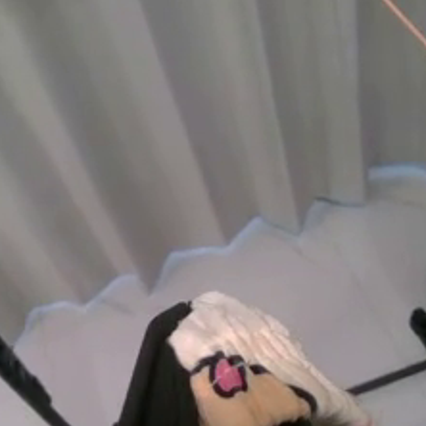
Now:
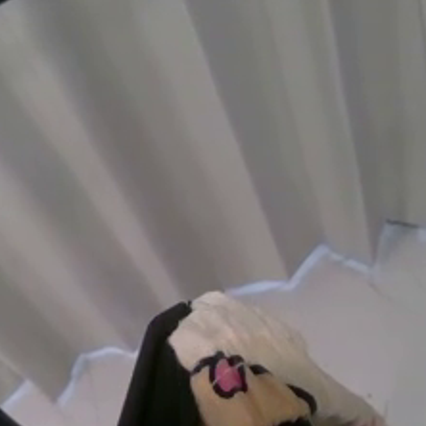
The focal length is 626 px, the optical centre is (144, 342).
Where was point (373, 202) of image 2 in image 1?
[299, 176]
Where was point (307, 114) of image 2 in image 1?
[240, 89]
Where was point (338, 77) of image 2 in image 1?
[264, 56]
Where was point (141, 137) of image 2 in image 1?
[93, 98]
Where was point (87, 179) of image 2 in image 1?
[44, 133]
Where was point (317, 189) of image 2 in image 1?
[250, 161]
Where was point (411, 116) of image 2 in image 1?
[330, 98]
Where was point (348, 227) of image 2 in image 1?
[278, 198]
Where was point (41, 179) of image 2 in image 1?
[3, 130]
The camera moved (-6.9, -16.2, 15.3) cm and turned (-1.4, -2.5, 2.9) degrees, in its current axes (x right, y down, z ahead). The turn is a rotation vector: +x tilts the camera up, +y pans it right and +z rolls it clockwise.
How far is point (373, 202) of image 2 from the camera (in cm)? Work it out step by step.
Same point in image 1: (299, 176)
Lens distortion: small
Corrected for the turn = (299, 176) rotated by (1.4, 2.5, -2.9) degrees = (320, 149)
Shift in x = 320 - 373 = -53 px
Pixels from centre = 320 - 144 = 176 px
Depth = (focal length * move right - pixels from centre * move ahead) / shift = (626 * (-6.9) - 176 * 15.3) / (-53) = (-4319.4 - 2692.8) / (-53) = -7012.2 / (-53) = 132.3 cm
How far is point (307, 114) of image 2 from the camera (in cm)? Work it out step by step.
Same point in image 1: (240, 89)
Lens distortion: small
Corrected for the turn = (240, 89) rotated by (1.4, 2.5, -2.9) degrees = (256, 64)
Shift in x = 256 - 307 = -51 px
Pixels from centre = 256 - 144 = 112 px
Depth = (focal length * move right - pixels from centre * move ahead) / shift = (626 * (-6.9) - 112 * 15.3) / (-51) = (-4319.4 - 1713.6) / (-51) = -6033 / (-51) = 118.3 cm
